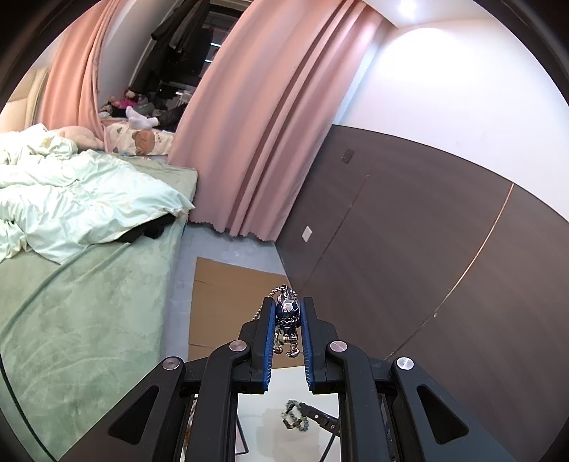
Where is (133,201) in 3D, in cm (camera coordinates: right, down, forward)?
(-54.3, -16.3, 63.2)

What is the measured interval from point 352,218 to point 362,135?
567mm

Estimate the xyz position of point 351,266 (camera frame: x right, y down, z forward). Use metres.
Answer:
(0.334, 0.096, 1.086)

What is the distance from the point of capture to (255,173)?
1.512 metres

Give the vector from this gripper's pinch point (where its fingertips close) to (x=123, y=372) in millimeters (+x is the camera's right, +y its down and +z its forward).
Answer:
(-318, 210, 156)

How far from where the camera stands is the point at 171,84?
160.0 cm

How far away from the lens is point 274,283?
1532 mm

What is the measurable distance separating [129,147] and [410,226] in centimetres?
187.8

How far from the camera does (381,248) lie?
0.939 metres

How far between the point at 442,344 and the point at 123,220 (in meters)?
1.156

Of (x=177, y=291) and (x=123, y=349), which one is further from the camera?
(x=177, y=291)

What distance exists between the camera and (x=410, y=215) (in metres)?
0.821

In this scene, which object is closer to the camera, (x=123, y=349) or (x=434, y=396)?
(x=434, y=396)

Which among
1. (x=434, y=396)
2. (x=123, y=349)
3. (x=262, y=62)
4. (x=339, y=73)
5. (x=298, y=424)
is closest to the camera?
(x=434, y=396)

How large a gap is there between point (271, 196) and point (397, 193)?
1.018 metres

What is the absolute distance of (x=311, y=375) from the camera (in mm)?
69

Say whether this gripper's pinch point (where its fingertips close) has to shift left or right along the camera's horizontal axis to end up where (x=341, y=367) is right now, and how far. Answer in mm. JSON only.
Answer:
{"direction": "right", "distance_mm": 21}

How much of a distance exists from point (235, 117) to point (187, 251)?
0.990m

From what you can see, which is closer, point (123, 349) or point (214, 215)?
point (123, 349)

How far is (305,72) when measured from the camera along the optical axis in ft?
3.850

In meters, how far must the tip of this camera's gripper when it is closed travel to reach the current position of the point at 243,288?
1.273

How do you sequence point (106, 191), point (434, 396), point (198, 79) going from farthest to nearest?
1. point (198, 79)
2. point (106, 191)
3. point (434, 396)

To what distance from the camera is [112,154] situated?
1131mm

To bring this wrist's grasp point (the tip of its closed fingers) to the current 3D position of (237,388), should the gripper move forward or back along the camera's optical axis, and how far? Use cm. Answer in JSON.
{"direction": "back", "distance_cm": 6.5}

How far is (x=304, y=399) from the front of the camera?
0.422m

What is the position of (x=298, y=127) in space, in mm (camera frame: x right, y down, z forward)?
(93, -873, 1418)

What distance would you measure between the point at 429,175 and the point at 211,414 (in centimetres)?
100.9
